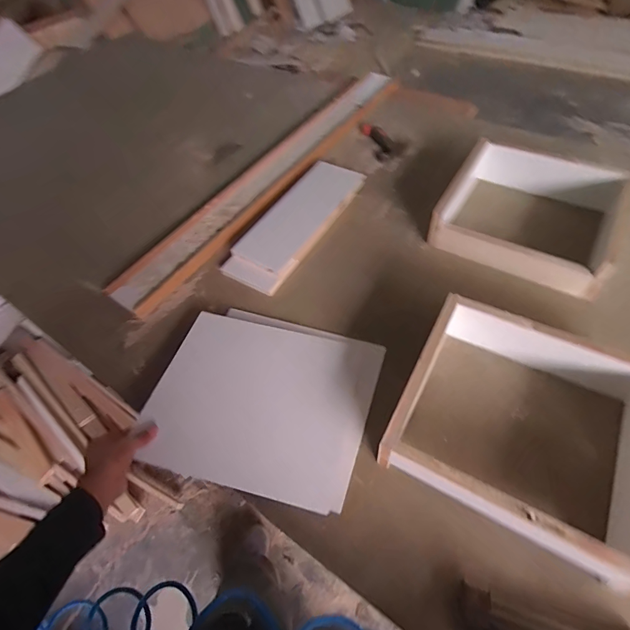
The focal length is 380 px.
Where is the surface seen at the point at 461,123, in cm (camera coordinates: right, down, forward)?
(43.9, -57.4, 112.3)

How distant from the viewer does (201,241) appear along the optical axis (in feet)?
2.97

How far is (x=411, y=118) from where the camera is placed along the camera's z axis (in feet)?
3.79

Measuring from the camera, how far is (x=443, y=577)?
50.9cm

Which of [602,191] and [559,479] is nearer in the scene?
[559,479]

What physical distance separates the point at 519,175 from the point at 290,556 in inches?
50.43

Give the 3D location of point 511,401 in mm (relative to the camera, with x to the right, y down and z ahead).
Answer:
(338, 149, 645)

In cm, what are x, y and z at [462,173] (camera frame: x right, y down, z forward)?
(32.6, -31.3, 82.9)

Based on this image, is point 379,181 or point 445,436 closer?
point 445,436

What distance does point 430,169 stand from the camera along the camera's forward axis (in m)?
1.01

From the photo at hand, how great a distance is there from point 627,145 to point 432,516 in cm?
243.2

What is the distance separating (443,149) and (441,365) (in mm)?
691

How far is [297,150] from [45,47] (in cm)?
185.6

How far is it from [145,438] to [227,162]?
857 mm

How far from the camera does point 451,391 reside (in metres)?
0.66

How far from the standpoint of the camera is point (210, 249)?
35.57 inches

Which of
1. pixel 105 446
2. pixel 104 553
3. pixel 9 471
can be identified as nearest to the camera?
pixel 105 446

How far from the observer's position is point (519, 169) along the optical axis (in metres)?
0.89

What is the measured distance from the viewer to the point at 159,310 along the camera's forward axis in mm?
816

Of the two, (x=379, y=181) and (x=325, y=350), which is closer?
(x=325, y=350)

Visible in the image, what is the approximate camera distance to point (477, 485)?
49.0 cm

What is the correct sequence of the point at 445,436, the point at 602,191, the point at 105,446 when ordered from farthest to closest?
the point at 602,191 → the point at 445,436 → the point at 105,446

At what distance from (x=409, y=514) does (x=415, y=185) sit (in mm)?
768
